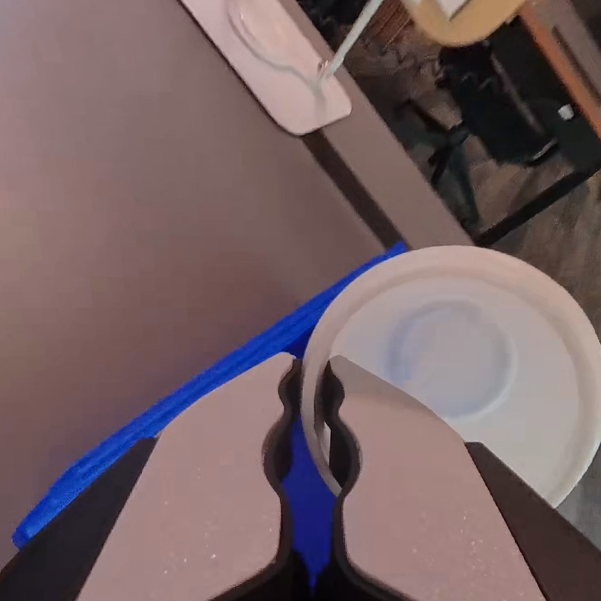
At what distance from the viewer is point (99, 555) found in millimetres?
67

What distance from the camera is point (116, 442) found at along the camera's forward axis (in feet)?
0.605

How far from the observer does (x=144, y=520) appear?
0.240 feet

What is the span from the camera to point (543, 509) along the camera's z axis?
75 mm

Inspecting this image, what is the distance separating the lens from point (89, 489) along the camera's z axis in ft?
0.260

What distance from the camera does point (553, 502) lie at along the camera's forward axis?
4.91 inches

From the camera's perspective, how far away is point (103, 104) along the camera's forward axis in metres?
0.413

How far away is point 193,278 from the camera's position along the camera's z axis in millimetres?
377

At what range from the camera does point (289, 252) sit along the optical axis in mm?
459
